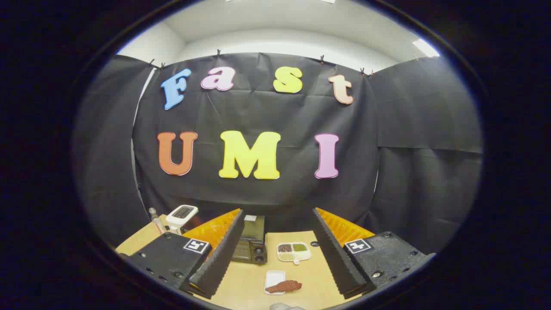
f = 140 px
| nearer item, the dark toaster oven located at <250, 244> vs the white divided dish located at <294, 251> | dark toaster oven |
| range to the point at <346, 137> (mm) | 807 |
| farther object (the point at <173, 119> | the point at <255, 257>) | point at <173, 119> |
